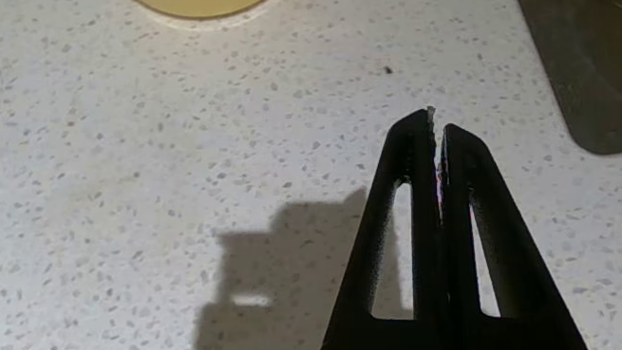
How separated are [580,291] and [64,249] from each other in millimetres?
219

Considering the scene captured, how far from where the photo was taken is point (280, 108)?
295 millimetres

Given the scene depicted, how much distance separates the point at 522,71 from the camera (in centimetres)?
30.2

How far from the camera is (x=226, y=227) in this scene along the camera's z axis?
0.273m

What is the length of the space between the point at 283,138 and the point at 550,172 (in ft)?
0.407

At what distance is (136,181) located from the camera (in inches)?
11.14

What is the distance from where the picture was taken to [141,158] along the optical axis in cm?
28.7

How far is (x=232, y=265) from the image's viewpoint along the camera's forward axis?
26.7 centimetres

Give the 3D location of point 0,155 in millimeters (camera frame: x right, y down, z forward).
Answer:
(-136, -9, 291)

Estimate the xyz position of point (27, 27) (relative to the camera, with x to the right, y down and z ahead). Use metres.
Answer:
(-0.137, -0.072, 0.317)

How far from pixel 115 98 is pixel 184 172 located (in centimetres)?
5.1

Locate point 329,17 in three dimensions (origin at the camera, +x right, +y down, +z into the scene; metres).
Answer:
(0.010, -0.080, 0.317)

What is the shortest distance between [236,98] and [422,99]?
0.289 feet

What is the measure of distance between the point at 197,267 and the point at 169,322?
24mm

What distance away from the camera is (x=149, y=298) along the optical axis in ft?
0.864

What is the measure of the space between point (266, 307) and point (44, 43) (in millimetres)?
170

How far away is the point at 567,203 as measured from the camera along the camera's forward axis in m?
0.273

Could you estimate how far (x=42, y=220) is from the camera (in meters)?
0.278
